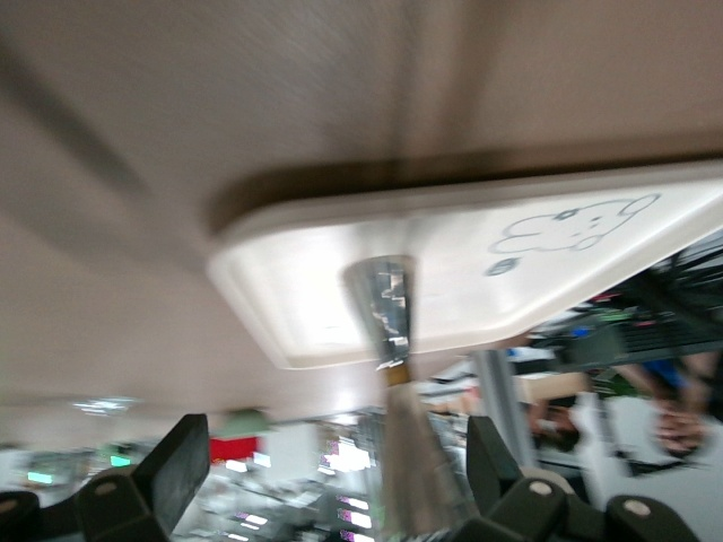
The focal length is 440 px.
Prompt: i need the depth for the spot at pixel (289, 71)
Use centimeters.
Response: 9.5 cm.

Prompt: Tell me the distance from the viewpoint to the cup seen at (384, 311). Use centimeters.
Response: 22.2 cm.

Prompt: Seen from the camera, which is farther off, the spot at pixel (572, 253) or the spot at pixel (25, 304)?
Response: The spot at pixel (572, 253).

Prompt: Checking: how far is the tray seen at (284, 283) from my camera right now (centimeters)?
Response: 21.8 cm.

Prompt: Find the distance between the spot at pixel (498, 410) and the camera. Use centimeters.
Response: 52.8 cm.

